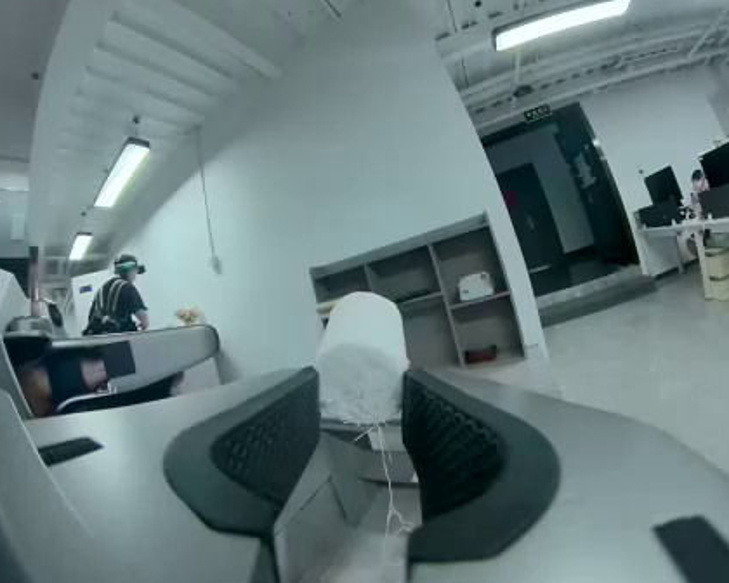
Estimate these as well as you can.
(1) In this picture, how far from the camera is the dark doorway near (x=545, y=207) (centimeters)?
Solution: 324.5 centimeters.
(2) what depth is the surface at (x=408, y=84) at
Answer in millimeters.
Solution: 1020 millimeters.
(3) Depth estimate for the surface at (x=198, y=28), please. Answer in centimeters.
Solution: 80.5 centimeters.
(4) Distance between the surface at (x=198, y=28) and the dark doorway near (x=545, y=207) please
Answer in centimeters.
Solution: 434.8 centimeters.
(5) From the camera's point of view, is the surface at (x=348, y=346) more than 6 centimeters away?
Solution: Yes.
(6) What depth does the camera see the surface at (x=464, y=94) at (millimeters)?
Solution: 2021 millimeters.
